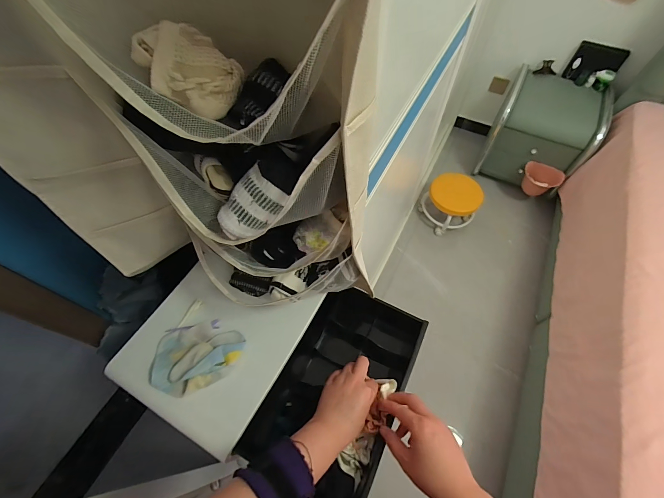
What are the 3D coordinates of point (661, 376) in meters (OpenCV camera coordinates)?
(0.851, 0.329, 0.810)

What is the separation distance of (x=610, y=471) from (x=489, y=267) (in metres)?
0.960

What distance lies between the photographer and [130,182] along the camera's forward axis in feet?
1.260

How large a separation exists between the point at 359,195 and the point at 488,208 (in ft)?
5.583

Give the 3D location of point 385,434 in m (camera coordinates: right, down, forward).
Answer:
(0.075, 0.259, 0.440)

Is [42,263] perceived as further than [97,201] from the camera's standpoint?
Yes

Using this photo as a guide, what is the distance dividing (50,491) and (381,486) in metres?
1.278

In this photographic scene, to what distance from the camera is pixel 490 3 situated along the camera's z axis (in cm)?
162.4

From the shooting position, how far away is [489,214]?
5.763ft

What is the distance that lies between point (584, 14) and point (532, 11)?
0.225 m

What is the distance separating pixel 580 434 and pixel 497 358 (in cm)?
49.8

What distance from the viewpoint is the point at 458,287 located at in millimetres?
1534

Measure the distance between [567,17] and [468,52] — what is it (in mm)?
454

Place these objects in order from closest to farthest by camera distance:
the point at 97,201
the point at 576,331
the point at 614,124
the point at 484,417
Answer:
1. the point at 97,201
2. the point at 576,331
3. the point at 484,417
4. the point at 614,124

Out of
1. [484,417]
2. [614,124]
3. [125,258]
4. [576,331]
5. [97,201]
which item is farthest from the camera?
[614,124]

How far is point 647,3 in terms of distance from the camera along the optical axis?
4.280ft

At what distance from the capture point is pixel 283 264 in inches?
17.29

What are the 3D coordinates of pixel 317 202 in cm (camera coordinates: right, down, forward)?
(-1.5, -4.7, 31.9)

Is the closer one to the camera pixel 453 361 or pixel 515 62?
pixel 453 361

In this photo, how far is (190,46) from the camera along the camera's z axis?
0.239m

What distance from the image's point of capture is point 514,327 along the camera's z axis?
1.426m

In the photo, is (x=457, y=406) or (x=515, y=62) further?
(x=515, y=62)

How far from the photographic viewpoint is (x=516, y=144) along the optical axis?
1.630 meters
